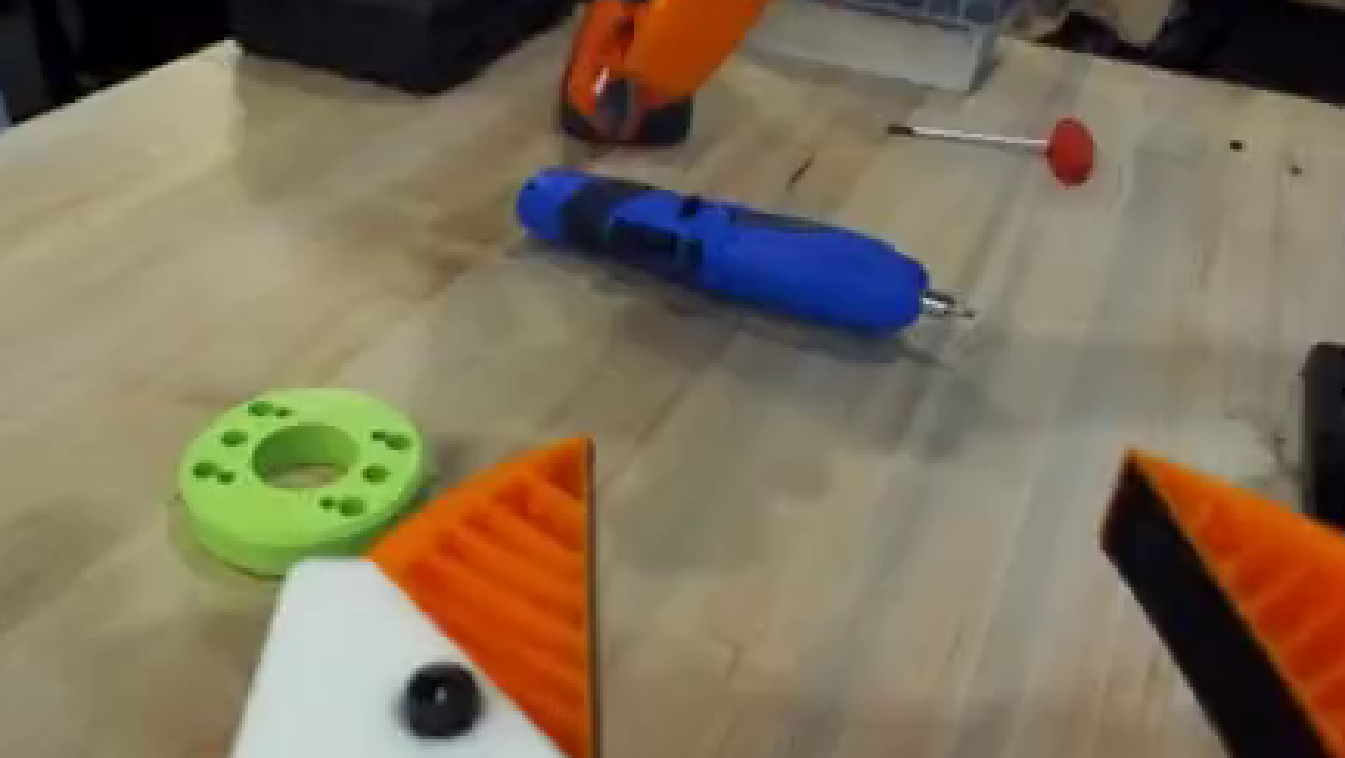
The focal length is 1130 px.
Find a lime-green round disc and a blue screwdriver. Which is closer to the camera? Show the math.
Lime-green round disc: pixel (302, 467), depth ≈ 43.4 cm
Blue screwdriver: pixel (787, 265), depth ≈ 51.8 cm
Depths: 43.4 < 51.8
Answer: lime-green round disc
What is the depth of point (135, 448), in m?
0.441
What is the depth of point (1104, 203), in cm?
66.9
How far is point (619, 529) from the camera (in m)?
0.419
